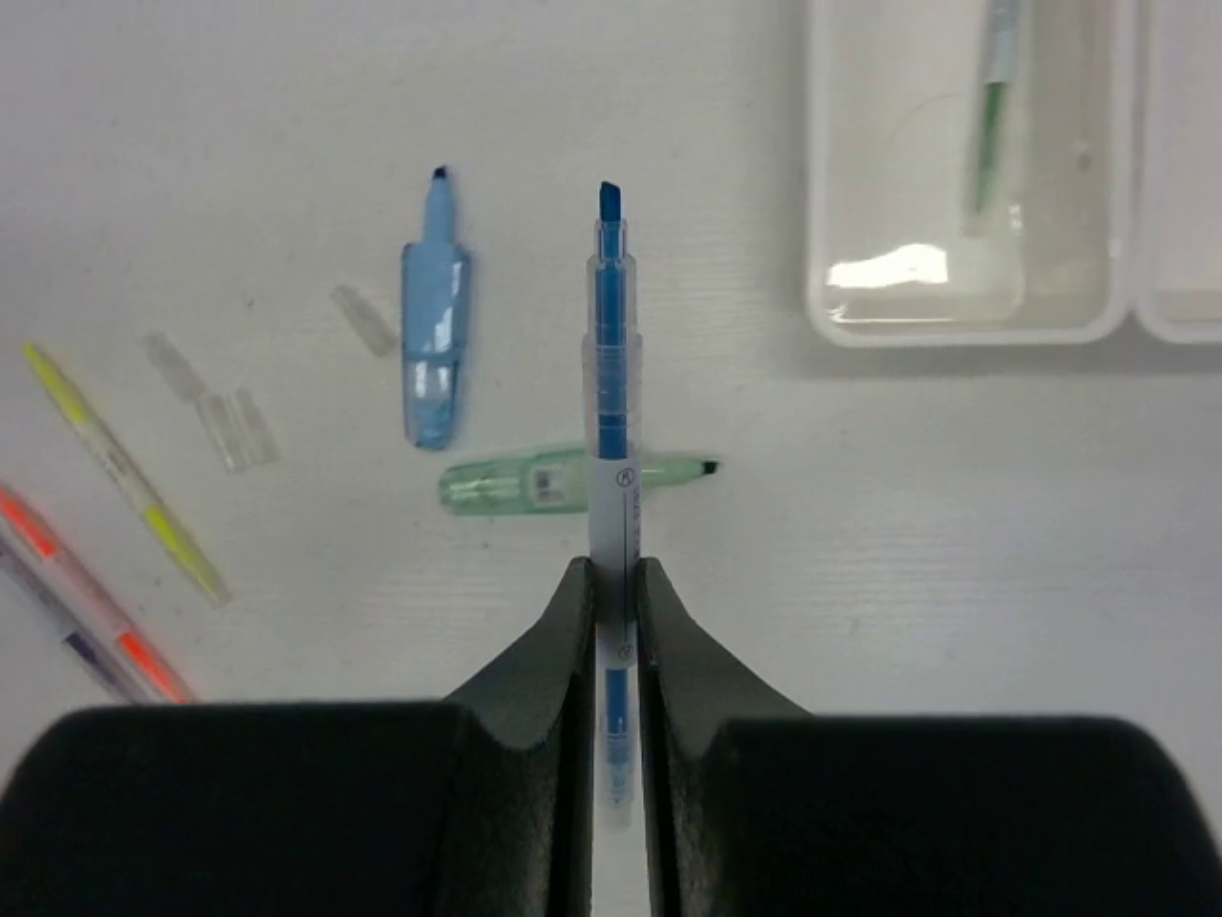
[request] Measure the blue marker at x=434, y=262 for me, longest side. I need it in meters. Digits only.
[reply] 0.113
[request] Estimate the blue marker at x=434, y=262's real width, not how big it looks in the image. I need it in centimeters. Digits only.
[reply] 2.7
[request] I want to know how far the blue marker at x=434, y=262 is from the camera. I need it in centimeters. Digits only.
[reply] 29.8
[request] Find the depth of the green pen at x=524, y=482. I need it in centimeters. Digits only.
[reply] 30.6
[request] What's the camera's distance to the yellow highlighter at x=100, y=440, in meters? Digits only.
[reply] 0.332
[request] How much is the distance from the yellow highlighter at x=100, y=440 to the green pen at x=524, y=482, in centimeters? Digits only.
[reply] 19.6
